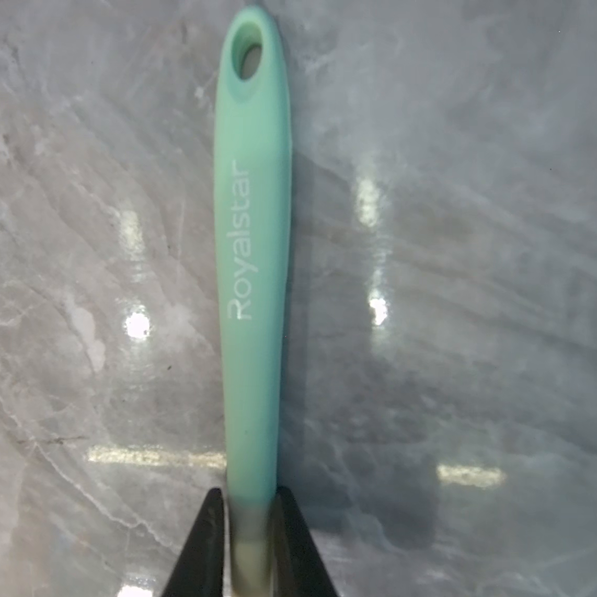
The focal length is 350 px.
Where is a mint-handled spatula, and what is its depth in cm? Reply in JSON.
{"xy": [251, 101], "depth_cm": 8.3}
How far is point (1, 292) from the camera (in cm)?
11.5
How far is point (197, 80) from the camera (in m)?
0.096
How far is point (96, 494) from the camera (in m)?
0.111
